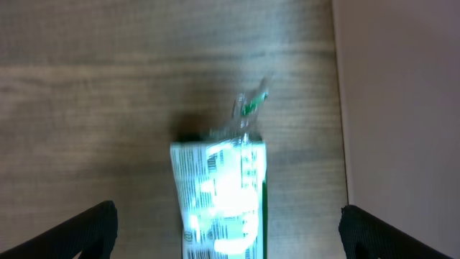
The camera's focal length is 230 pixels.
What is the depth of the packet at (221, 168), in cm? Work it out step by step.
Physical size: about 5.5 cm
Opposite edges: (172, 167), (265, 169)
Size in the image = sqrt((265 - 172)^2 + (169 - 167)^2) = 93 px
Depth = focal length * physical size / size in the image = 230 * 5.5 / 93 = 13.6 cm
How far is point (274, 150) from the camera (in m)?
0.165
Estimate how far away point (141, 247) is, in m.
0.175
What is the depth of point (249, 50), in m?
0.153
